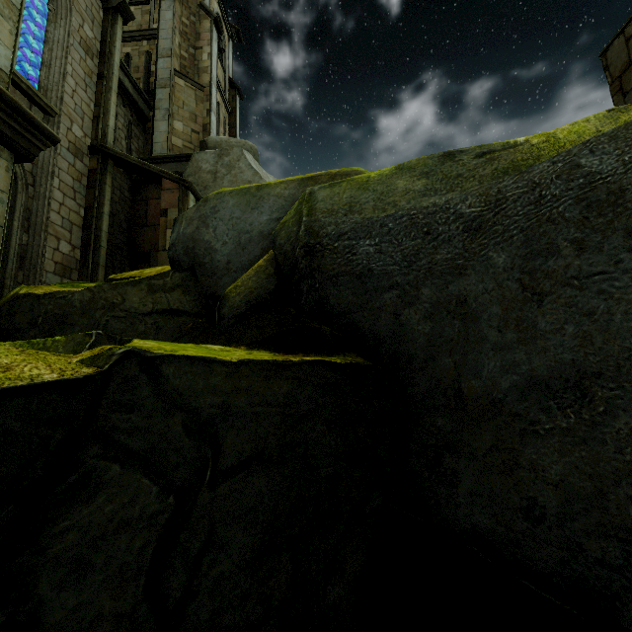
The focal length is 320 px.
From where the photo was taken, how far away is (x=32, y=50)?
35.3ft

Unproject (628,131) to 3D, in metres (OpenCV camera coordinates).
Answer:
(2.31, -1.36, 2.33)

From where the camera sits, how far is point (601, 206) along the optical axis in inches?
92.0

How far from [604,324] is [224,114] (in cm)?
2251

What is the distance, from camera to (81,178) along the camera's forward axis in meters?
10.1

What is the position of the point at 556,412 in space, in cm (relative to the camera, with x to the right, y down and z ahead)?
(184, 74, 241)

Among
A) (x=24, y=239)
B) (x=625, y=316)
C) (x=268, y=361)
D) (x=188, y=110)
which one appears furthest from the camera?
(x=188, y=110)

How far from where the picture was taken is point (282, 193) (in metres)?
4.96

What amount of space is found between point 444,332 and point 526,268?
80 cm

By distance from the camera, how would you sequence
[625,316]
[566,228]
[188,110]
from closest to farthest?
[625,316]
[566,228]
[188,110]

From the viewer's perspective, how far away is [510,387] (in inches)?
101

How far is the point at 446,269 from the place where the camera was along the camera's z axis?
2.72 m

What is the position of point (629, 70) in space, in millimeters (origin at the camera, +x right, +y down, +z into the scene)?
(5221, -4086, 5262)

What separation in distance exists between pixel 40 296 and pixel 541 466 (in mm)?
5722

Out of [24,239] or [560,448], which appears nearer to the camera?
[560,448]

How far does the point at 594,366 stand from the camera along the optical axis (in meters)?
2.31

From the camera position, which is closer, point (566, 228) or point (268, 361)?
point (268, 361)

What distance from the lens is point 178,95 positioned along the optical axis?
48.2ft

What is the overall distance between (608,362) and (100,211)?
12616mm

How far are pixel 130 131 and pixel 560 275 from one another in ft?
54.4

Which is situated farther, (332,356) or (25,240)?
(25,240)

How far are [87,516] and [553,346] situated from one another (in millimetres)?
3003

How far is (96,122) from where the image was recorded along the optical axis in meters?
10.8
